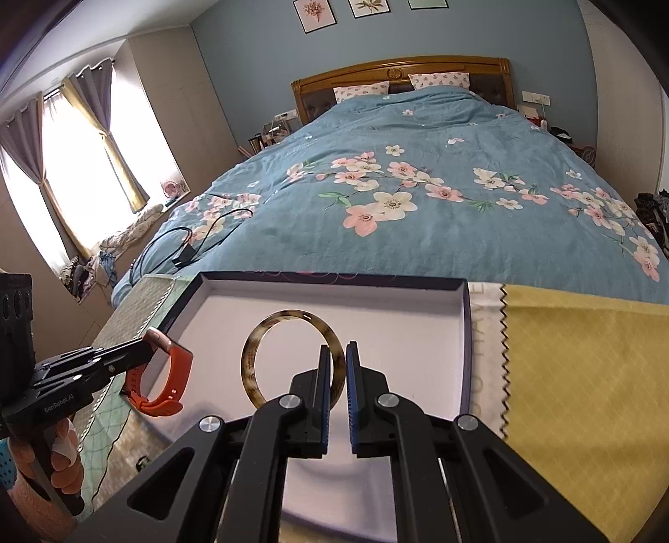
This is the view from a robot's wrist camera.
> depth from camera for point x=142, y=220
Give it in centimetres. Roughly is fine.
166 cm
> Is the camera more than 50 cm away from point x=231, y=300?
no
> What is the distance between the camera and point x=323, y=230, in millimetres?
447 mm
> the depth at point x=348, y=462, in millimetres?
139 mm
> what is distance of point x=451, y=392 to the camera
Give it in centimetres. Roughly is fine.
15 cm
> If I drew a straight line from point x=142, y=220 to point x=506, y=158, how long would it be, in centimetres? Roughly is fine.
242 cm
